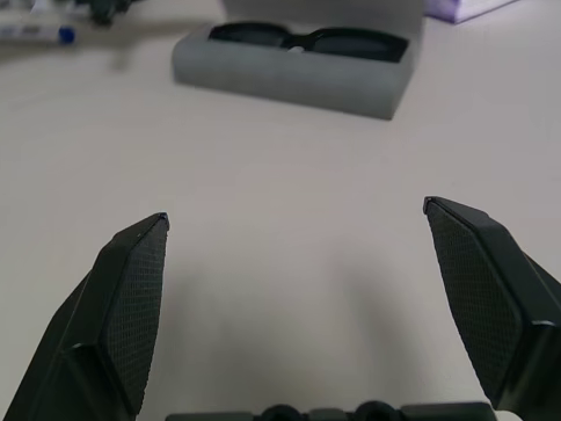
The camera sees point (401, 313) at a depth of 178 mm.
distance from point (429, 393) to point (401, 313) is roughly 32 mm
From the look of it, point (429, 393) is 155 mm from the camera.
